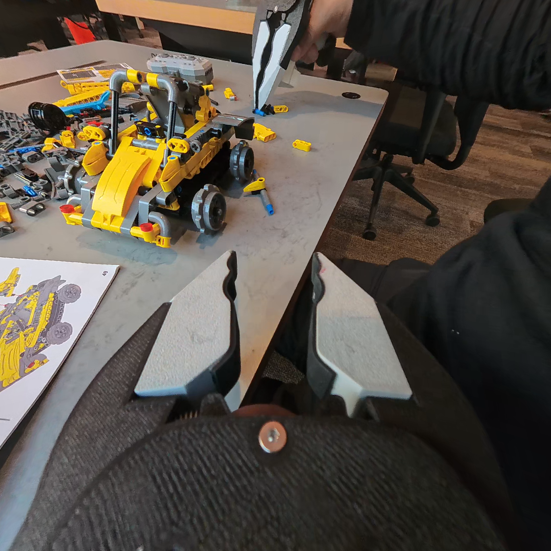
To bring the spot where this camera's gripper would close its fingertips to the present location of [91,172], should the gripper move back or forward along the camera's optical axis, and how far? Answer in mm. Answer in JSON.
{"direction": "forward", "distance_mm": 25}

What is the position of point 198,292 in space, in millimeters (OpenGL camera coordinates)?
(-33, -7, -98)

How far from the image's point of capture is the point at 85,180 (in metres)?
0.178

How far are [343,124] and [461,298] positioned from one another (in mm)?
301

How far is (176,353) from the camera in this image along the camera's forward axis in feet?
0.238

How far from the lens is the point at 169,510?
4.0 centimetres

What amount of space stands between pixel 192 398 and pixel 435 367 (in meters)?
0.071

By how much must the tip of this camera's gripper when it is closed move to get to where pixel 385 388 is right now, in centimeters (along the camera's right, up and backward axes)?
(3.0, -4.6, 8.9)

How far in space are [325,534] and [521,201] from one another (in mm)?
452

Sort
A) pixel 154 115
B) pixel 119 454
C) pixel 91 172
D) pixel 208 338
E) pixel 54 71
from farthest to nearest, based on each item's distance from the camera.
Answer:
pixel 54 71, pixel 154 115, pixel 91 172, pixel 208 338, pixel 119 454

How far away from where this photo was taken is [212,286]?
0.330 ft

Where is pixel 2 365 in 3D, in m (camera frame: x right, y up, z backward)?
(-0.153, -0.050, -0.129)

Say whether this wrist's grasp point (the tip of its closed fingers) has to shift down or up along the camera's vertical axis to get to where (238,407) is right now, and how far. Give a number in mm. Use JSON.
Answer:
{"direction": "down", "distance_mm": 86}

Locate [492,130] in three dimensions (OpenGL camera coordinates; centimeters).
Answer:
(193.8, 129.6, -206.9)

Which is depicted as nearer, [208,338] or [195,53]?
[208,338]

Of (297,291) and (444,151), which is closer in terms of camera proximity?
(297,291)

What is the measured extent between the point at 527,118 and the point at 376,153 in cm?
253.1

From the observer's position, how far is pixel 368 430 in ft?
0.167

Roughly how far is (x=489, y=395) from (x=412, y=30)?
1.398 ft

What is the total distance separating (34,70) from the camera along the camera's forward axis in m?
0.446

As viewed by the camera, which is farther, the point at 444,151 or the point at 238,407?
the point at 444,151

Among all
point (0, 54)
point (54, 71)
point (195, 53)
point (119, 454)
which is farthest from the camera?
point (0, 54)

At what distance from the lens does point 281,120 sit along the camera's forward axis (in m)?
0.354

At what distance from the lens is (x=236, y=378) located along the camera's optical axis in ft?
0.258

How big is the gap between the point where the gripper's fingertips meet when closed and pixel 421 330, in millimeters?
155

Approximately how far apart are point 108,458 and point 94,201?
17.5cm

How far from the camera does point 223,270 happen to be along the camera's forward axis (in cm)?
11.2
